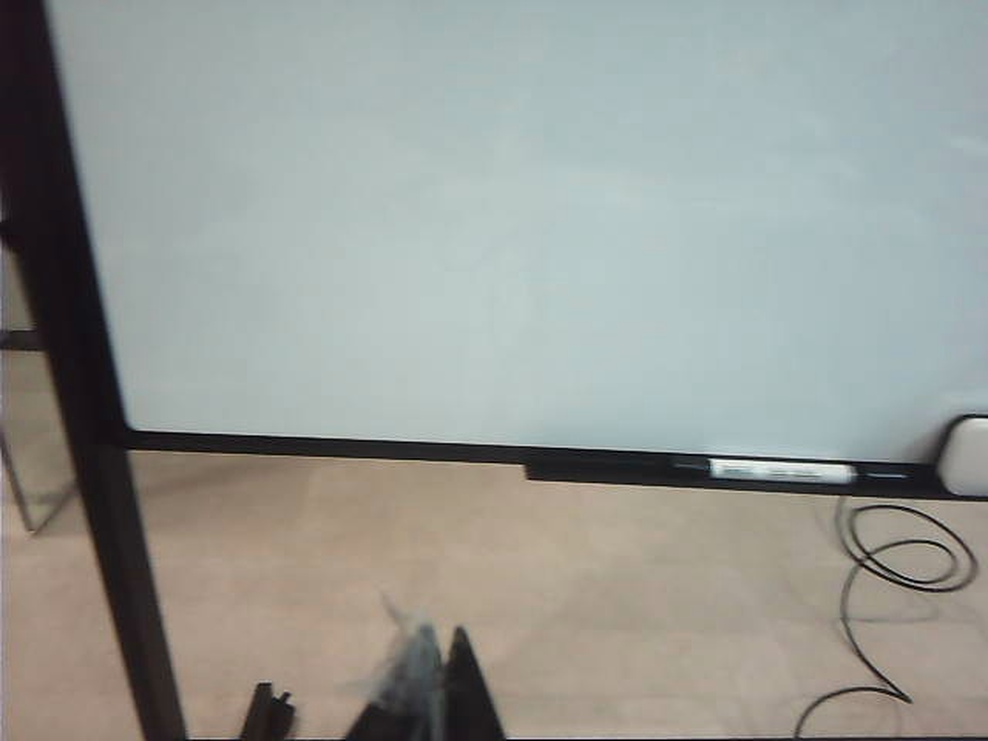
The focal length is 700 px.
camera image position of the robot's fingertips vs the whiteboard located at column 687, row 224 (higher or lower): lower
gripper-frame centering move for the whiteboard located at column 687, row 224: 12 cm right, 6 cm down
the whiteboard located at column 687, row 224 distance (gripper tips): 40 cm
